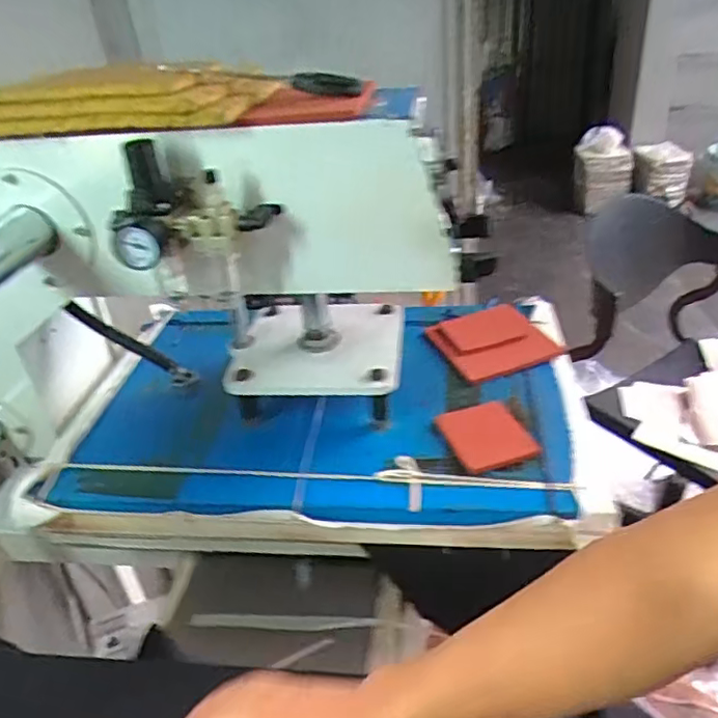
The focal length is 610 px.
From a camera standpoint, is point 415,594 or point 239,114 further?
point 415,594

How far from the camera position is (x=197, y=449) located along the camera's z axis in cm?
74.1

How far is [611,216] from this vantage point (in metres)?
1.351

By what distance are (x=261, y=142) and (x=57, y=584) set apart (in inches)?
35.64

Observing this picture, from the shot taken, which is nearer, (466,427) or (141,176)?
(141,176)

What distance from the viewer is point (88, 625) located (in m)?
1.092

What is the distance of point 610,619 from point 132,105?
52.1 cm

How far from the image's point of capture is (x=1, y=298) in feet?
2.183

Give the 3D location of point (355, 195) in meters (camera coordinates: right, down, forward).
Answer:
(-0.003, -0.157, 0.585)

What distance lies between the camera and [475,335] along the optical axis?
843 mm

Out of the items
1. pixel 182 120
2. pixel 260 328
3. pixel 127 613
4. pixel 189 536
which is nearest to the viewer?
pixel 182 120

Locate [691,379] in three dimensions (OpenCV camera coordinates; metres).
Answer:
(0.783, 0.048, 1.435)

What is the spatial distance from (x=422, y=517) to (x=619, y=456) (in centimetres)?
134.2

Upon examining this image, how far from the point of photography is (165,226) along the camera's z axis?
1.783ft

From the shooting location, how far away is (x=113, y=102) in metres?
0.510

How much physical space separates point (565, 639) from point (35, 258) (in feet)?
1.961

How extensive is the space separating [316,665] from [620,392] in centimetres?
104.4

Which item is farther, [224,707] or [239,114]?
[239,114]

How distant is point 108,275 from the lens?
61.3cm

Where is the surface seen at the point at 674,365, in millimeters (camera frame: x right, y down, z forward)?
(776, 17, 1497)

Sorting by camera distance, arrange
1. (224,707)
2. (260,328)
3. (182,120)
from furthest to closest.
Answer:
(260,328) > (182,120) > (224,707)

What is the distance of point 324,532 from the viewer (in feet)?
2.036

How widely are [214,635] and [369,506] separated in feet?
0.717
